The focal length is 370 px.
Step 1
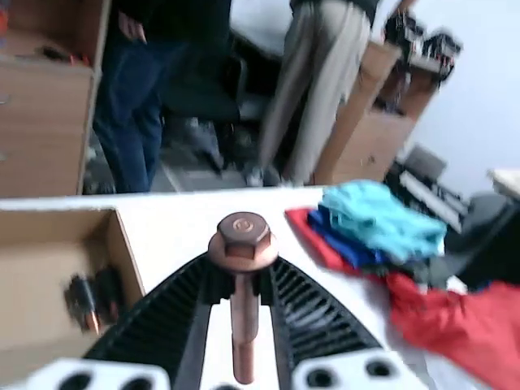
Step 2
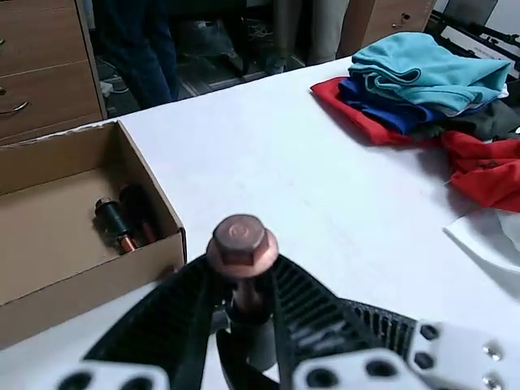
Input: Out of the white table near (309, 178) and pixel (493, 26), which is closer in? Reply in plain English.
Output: The nearer one is the white table near (309, 178).
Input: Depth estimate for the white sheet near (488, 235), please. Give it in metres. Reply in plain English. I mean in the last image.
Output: Its depth is about 0.374 meters.
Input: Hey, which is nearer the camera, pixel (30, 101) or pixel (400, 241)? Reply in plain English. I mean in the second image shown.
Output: Closer: pixel (400, 241)
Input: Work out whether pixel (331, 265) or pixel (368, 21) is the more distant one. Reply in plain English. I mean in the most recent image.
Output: Pixel (368, 21) is deeper.
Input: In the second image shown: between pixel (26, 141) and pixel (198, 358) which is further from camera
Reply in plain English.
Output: pixel (26, 141)
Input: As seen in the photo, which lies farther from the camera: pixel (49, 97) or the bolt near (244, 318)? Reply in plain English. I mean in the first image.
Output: Pixel (49, 97) sits farther back.
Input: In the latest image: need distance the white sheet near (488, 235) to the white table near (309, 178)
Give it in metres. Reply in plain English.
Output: ~0.190 meters
